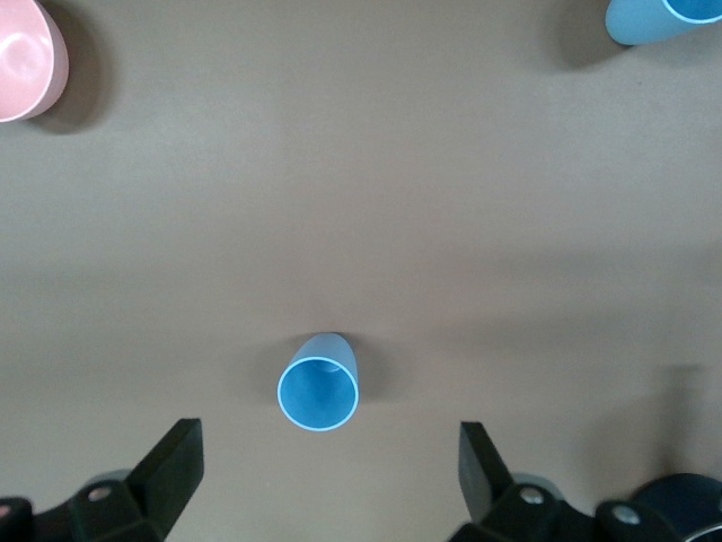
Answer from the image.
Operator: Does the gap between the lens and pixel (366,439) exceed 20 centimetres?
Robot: yep
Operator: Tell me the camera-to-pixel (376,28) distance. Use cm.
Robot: roughly 44.6 centimetres
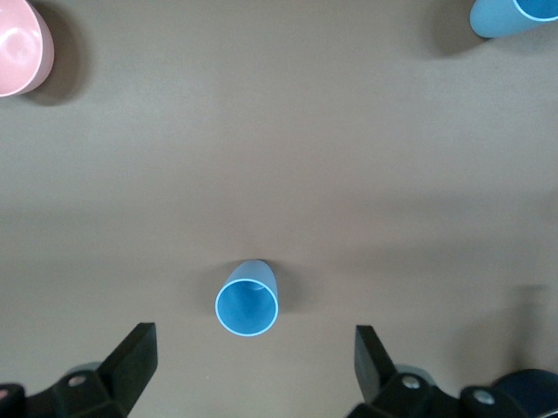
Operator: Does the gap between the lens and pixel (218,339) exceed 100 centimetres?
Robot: nope
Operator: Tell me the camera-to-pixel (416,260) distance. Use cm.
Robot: roughly 51.2 centimetres
